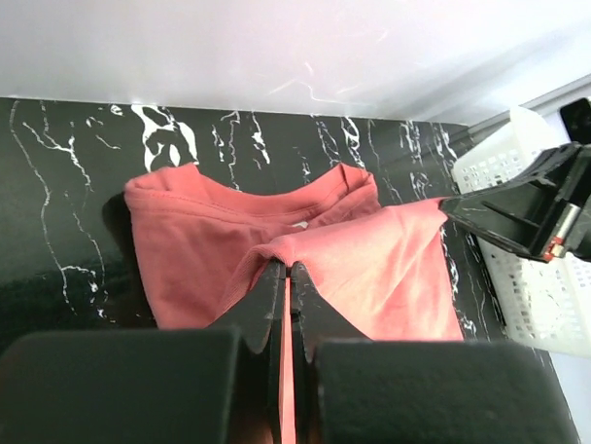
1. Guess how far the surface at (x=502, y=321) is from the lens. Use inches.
Approx. 21.1 inches
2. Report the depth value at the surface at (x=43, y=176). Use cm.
Approx. 18.6 centimetres
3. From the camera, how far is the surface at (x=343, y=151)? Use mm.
Approx. 375 millimetres
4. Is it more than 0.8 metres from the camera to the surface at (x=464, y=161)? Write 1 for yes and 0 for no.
0
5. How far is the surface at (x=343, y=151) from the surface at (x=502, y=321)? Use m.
Approx. 0.363 metres
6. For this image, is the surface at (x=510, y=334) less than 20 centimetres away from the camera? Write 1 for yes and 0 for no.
0
